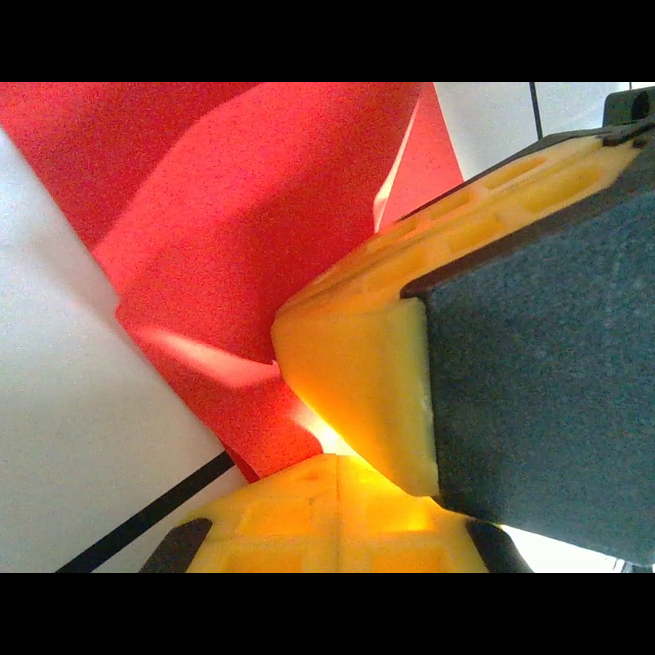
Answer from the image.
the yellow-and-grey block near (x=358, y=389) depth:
6.1 cm.
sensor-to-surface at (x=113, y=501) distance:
6.8 cm.
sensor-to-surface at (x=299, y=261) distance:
8.6 cm.
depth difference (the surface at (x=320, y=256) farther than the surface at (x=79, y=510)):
2.5 cm.
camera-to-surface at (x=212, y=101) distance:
7.3 cm.
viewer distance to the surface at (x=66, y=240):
6.1 cm.
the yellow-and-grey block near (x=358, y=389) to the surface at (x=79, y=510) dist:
4.9 cm.
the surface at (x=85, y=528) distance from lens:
6.5 cm.
